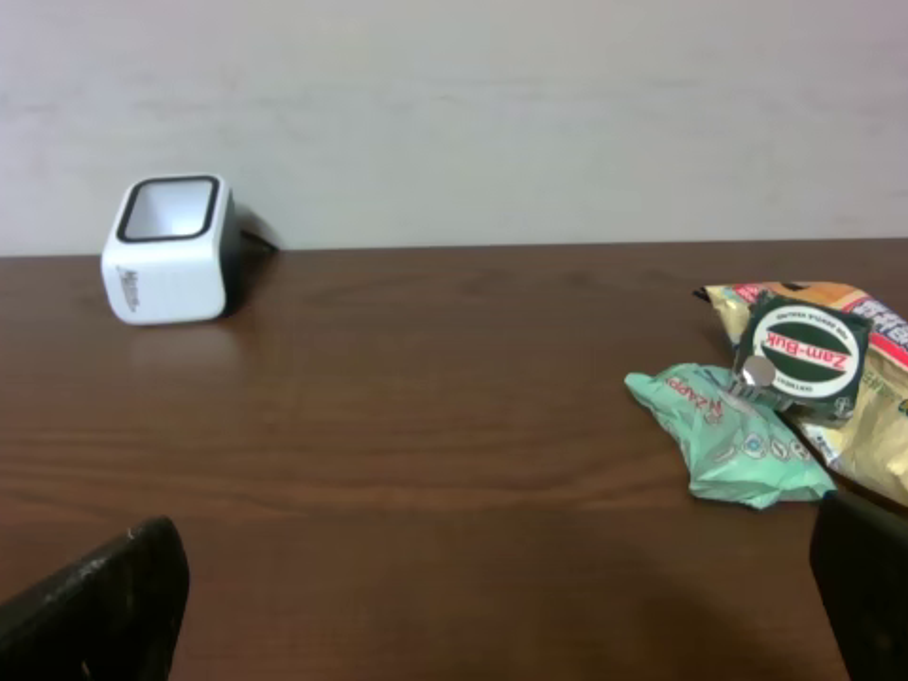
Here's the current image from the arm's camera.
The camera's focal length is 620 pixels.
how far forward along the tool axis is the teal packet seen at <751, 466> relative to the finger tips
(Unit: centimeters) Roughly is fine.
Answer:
18
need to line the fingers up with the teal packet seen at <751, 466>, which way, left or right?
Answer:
right
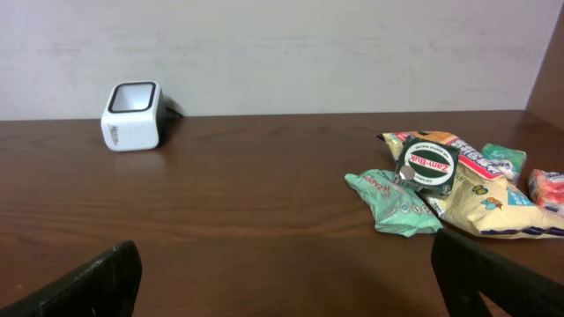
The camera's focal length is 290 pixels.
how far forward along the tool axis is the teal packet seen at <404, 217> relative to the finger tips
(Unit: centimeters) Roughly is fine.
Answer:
18
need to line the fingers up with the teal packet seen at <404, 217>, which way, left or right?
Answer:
right
